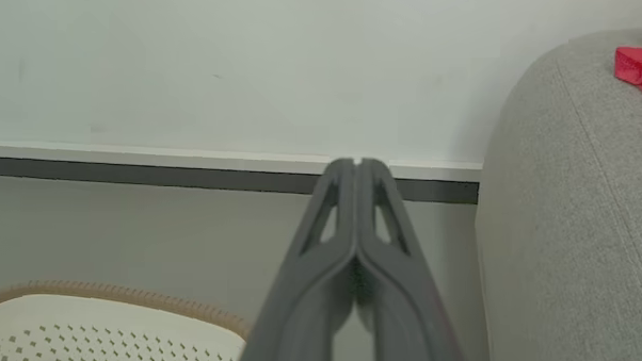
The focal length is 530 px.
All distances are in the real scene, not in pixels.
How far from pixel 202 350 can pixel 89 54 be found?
0.43 metres

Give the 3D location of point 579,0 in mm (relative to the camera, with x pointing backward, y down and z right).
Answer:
(-542, -200, 286)

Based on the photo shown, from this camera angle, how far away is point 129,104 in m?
0.74

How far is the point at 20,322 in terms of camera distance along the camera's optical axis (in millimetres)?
511

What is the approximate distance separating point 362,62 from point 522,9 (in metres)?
0.20

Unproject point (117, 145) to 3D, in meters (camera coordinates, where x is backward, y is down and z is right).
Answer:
(-0.795, -0.054, -0.304)

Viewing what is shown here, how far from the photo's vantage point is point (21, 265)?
28.70 inches

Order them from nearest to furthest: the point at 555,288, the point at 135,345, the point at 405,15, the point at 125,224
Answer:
the point at 555,288 → the point at 135,345 → the point at 405,15 → the point at 125,224

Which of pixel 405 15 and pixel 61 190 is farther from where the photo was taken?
pixel 61 190

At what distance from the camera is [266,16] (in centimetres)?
62.0

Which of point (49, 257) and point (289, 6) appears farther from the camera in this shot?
point (49, 257)

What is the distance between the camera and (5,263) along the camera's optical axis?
0.73 metres

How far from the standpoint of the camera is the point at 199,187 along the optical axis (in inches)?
32.38

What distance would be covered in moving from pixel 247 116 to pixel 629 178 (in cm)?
52.3

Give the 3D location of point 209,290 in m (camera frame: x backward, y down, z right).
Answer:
(-0.675, 0.137, -0.141)

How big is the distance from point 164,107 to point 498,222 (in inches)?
19.40

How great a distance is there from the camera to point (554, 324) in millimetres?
291

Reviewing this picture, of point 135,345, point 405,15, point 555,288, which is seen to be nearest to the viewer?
point 555,288

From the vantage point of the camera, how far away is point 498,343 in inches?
16.16

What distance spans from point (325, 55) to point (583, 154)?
38.1cm

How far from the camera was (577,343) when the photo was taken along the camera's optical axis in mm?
266

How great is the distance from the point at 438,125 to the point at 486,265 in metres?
0.24

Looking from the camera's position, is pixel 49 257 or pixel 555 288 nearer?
pixel 555 288
